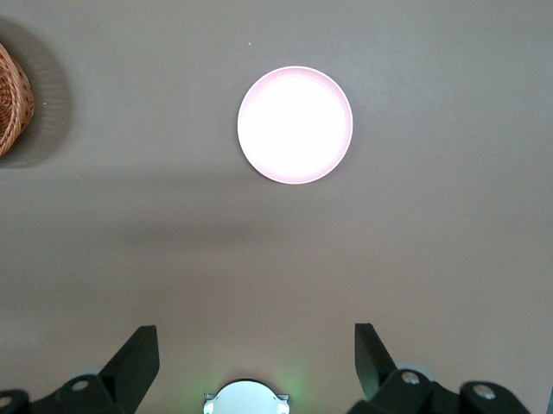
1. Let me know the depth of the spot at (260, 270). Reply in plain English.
The spot at (260, 270) is at a depth of 0.656 m.
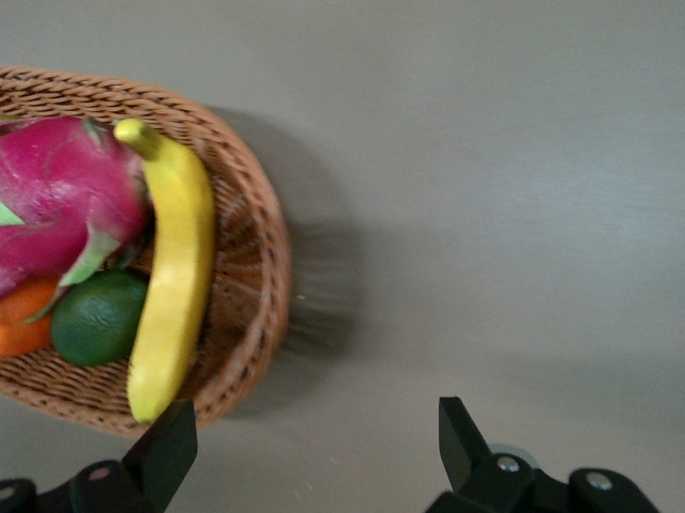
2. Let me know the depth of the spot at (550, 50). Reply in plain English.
The spot at (550, 50) is at a depth of 0.275 m.
